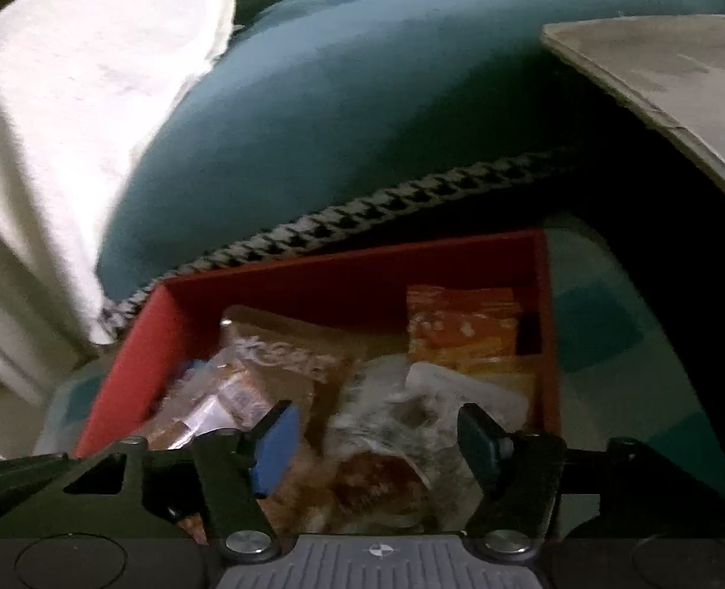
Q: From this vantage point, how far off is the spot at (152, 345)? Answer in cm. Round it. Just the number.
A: 30
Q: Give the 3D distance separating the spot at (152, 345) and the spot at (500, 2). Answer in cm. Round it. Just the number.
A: 34
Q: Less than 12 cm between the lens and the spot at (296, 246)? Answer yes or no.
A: no
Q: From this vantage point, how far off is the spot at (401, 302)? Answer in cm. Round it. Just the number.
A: 26
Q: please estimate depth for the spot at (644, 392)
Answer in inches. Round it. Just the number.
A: 8
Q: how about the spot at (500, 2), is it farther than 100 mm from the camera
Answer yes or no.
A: yes
